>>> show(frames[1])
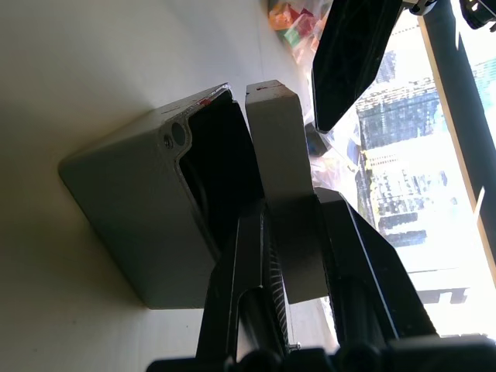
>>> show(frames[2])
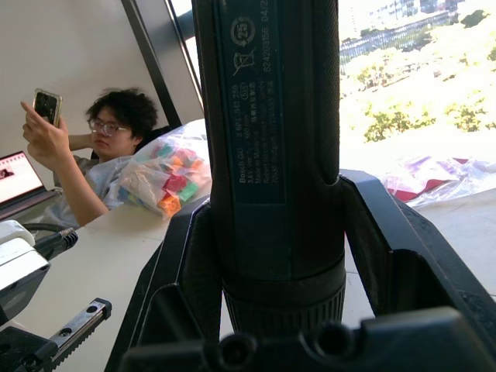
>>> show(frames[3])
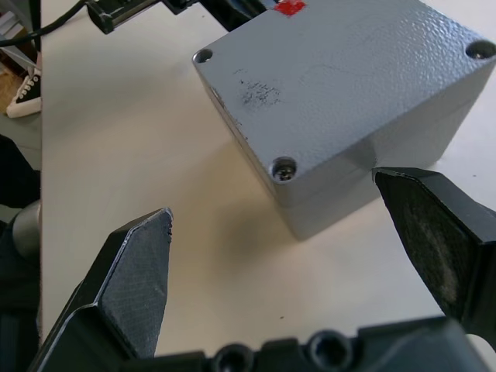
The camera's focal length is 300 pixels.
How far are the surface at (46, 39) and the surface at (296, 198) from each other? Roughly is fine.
12 inches

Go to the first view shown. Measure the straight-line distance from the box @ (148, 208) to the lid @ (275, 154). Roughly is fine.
2 inches

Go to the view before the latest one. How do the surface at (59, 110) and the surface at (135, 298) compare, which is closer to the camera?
the surface at (135, 298)

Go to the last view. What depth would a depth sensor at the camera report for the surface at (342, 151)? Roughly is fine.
3 inches

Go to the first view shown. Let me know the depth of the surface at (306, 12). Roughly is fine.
14 inches

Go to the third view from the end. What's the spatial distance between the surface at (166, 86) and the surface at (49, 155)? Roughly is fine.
3 inches

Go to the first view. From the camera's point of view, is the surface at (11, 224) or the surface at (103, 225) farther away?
the surface at (103, 225)

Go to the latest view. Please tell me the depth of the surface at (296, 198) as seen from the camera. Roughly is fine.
4 inches

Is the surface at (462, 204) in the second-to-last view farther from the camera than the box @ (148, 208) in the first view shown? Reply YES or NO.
YES

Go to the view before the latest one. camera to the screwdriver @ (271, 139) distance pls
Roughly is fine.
3 inches

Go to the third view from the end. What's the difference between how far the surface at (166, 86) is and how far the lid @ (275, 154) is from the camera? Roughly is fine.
3 inches

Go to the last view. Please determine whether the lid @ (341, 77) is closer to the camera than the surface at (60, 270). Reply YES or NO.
YES

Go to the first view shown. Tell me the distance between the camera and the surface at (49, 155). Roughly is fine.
4 inches

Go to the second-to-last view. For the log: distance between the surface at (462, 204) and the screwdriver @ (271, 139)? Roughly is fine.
13 inches

